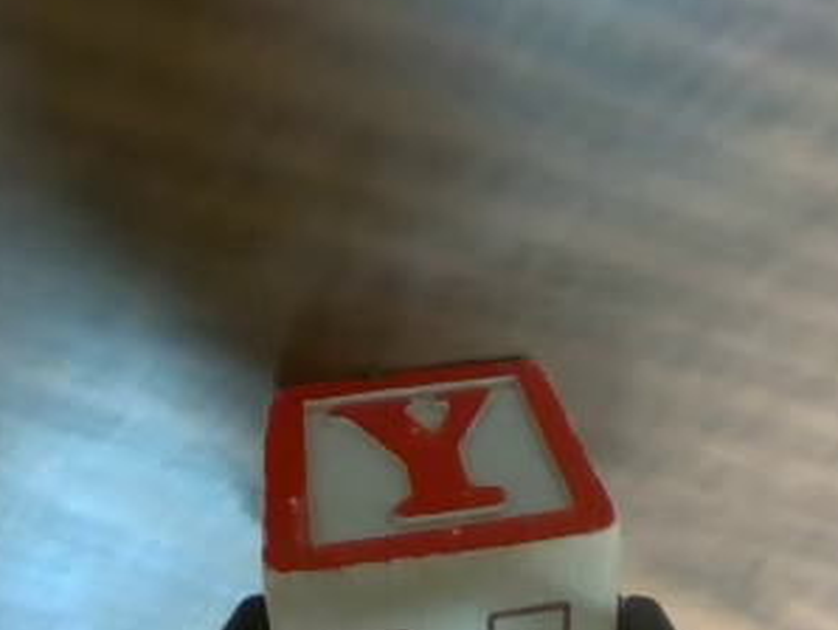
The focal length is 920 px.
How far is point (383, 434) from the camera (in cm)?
9.2
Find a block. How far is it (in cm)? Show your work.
Location: (440, 555)
Edge pixels: (268, 608), (616, 559)
Apparent size = sqrt((616 - 268)^2 + (608 - 559)^2) = 351 px
Actual size ≈ 3.1 cm
Distance from the camera = focal length * actual size / apparent size = 920 * 3.1 / 351 = 8.1 cm
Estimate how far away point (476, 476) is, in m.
0.087
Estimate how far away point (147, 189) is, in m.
0.087
